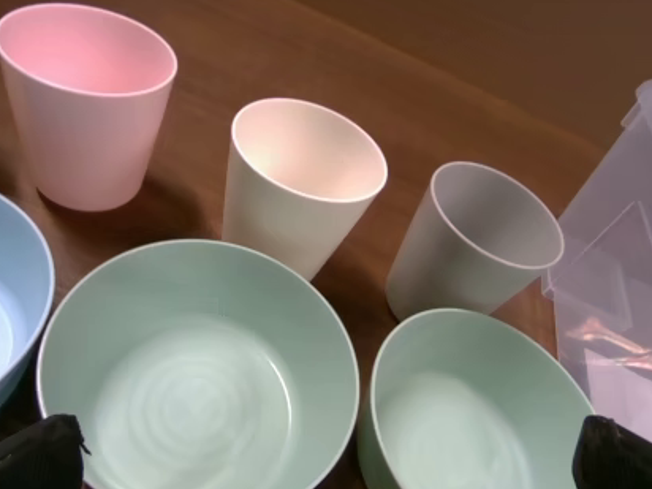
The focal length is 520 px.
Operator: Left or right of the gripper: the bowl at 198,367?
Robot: Left
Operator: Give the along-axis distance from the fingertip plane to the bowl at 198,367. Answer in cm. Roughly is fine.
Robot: 12 centimeters
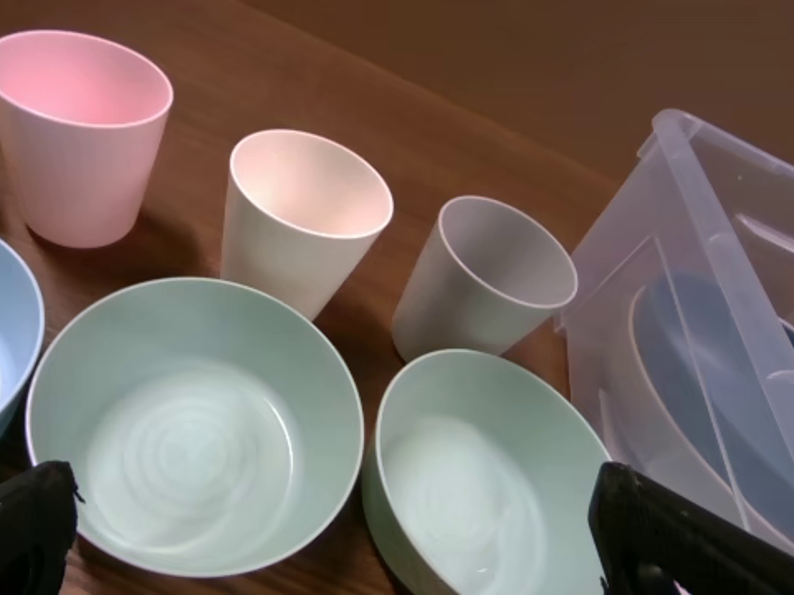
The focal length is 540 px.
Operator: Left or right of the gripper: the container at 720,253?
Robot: Right
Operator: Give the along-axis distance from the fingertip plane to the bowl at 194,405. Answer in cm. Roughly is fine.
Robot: 12 centimeters
